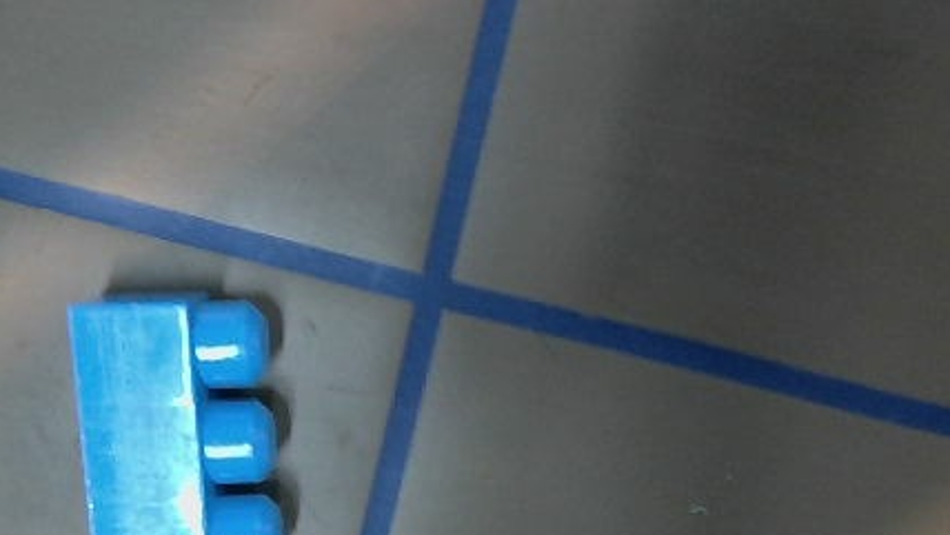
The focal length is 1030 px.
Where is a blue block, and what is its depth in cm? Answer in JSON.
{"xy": [167, 445], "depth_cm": 32.0}
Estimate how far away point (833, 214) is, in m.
0.337
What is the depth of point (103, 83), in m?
0.331
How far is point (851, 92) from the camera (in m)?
0.330
